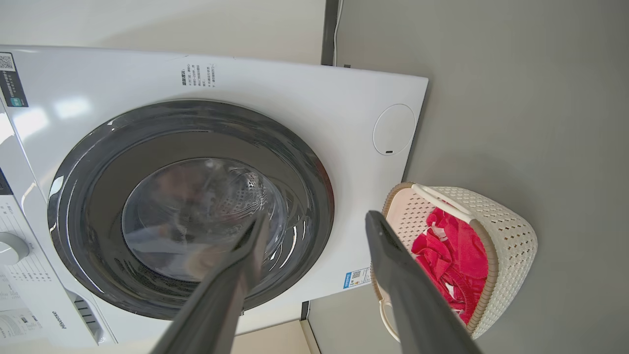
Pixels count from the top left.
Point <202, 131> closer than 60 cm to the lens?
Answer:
yep
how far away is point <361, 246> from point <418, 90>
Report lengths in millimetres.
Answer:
405 mm
